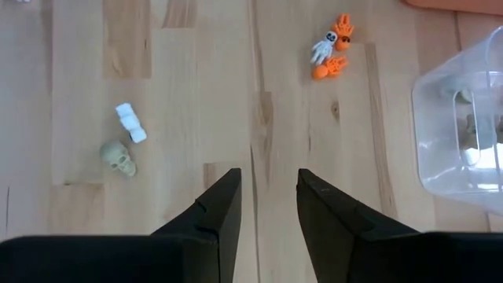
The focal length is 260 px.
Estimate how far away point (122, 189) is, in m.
0.22
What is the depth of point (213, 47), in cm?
24.1
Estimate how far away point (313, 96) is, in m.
0.24
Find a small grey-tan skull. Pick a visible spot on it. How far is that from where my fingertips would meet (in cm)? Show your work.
Where the fingertips would meet: at (273, 183), depth ~ 10.9 cm
Small grey-tan skull: at (114, 153), depth ~ 21.0 cm
Forward = object depth - fingertip depth = 21.0 - 10.9 = 10.1 cm
Right of the fingertips ~ -12.1 cm
Down from the fingertips ~ -0.7 cm
Straight-line distance = sqrt(forward**2 + right**2 + down**2) = sqrt(10.1**2 + (-12.1)**2 + (-0.7)**2) = 15.8 cm
